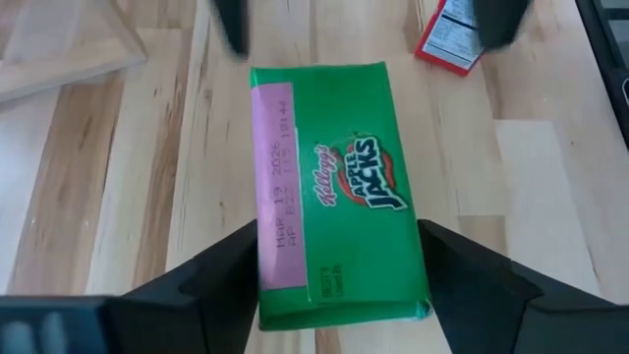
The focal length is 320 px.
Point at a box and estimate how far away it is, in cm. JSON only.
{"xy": [338, 197], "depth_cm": 8.2}
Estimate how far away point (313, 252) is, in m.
0.078
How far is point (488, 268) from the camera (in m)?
0.071
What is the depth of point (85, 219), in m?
0.193
